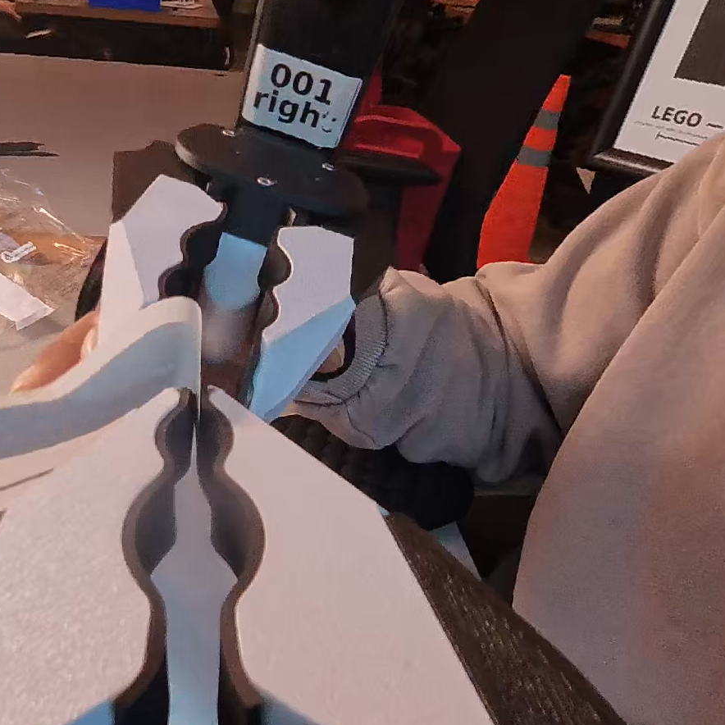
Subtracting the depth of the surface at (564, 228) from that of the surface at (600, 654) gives -131.8 inches.
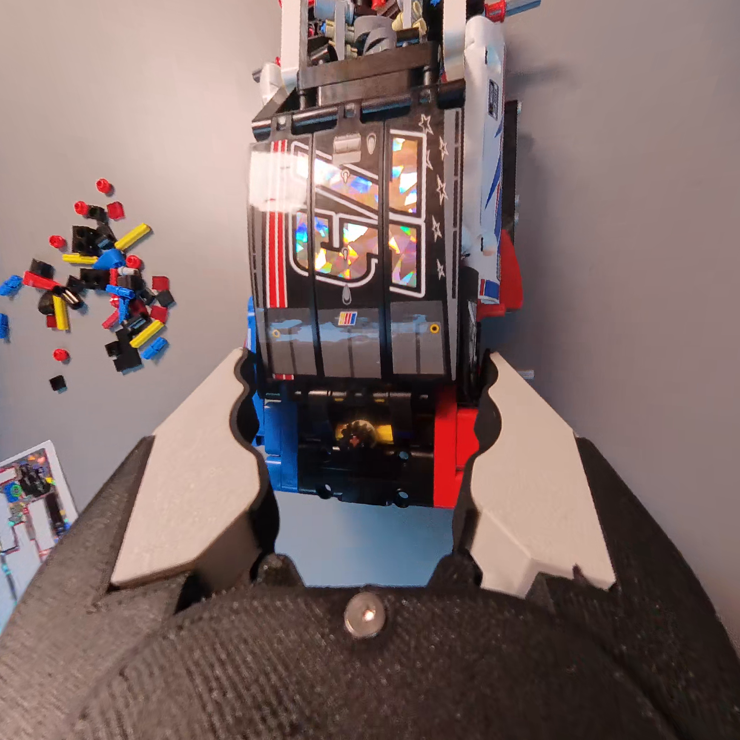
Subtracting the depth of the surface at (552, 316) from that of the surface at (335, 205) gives -2.3 inches.
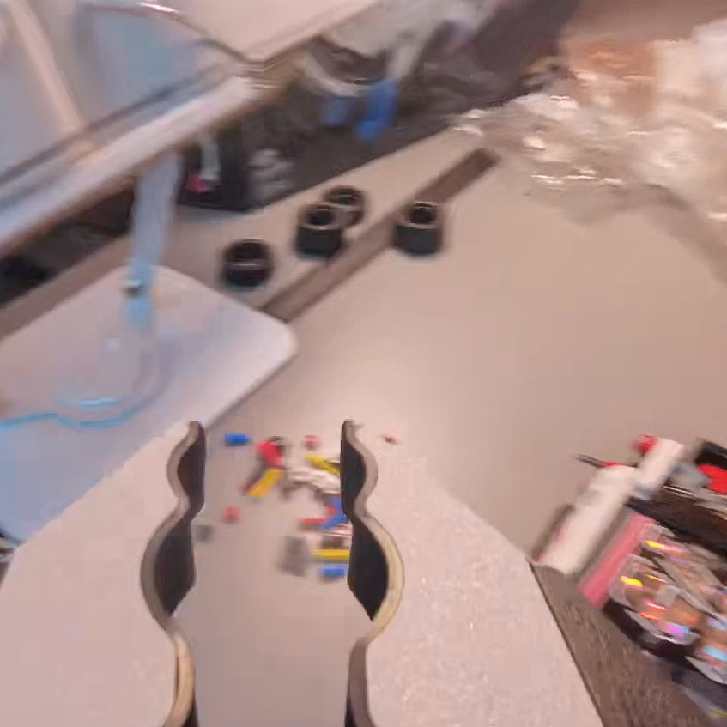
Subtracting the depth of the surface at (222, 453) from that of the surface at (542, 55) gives 14.1 inches.
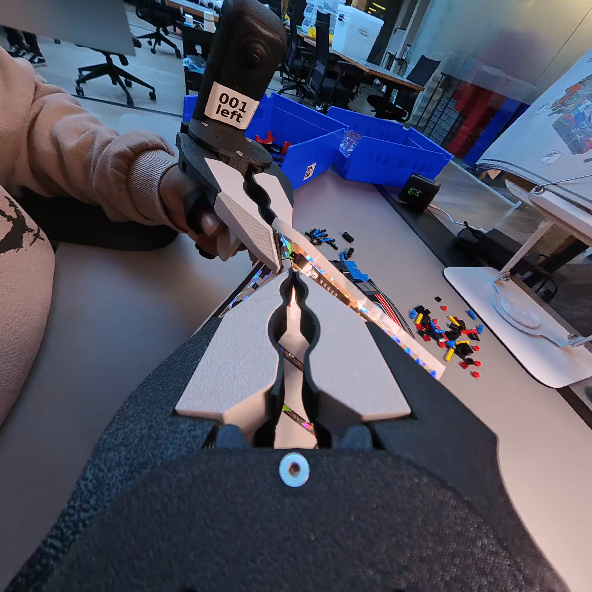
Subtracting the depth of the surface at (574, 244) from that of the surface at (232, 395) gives -56.0 inches.
